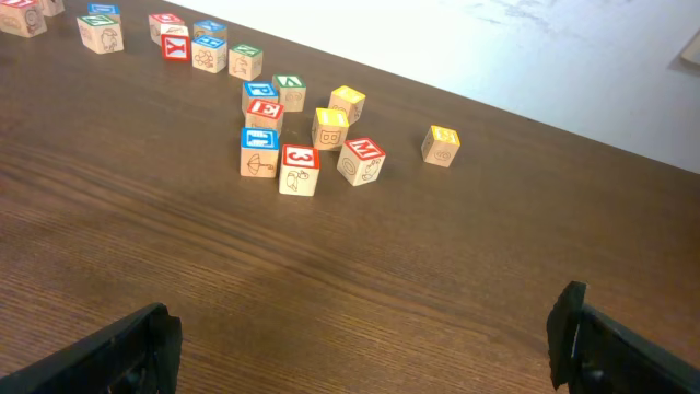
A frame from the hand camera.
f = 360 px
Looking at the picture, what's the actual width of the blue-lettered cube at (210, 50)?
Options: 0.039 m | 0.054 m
0.039 m
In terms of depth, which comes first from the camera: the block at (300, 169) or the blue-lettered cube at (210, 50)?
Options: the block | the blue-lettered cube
the block
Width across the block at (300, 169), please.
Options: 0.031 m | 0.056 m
0.031 m
